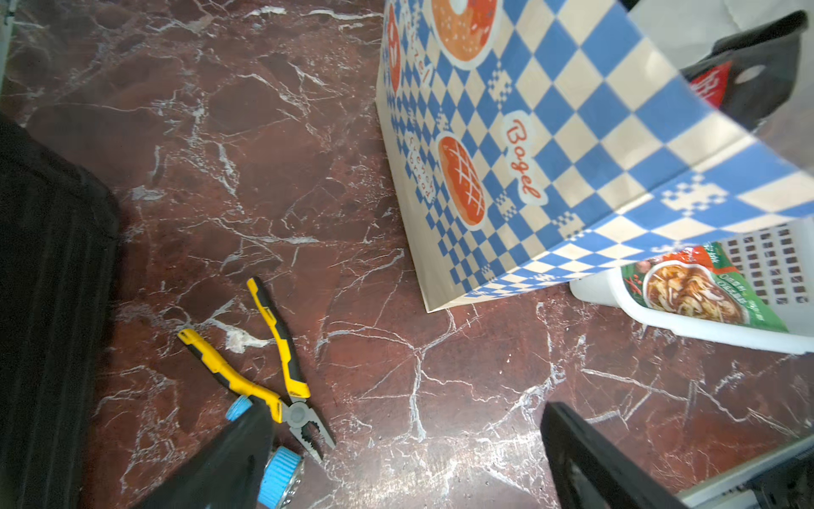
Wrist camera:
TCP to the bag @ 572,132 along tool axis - 4.0cm
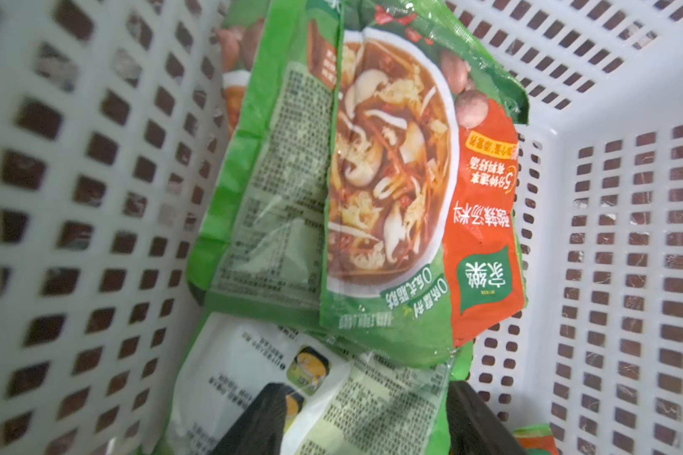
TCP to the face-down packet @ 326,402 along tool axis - 1.6cm
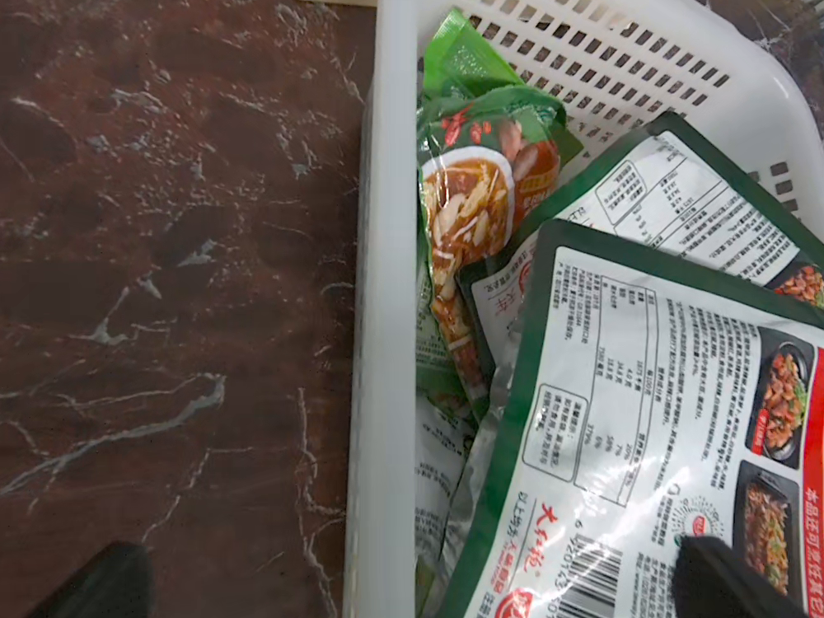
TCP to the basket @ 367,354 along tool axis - 5.4cm
